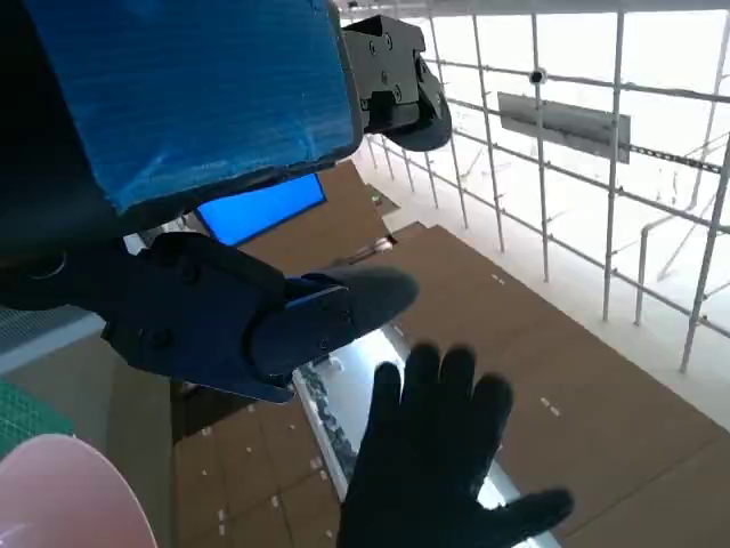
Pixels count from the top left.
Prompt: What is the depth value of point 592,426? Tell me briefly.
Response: Point 592,426 sits about 6.7 feet away.

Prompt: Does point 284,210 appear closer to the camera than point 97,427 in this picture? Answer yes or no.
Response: Yes.

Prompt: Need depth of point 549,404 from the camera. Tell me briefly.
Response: That's 7.2 feet.

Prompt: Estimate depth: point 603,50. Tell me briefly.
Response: Point 603,50 sits about 8.3 feet away.

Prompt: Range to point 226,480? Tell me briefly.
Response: Roughly 7.4 feet from the viewpoint.

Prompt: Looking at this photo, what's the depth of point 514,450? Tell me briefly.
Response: I'd estimate 6.8 feet.

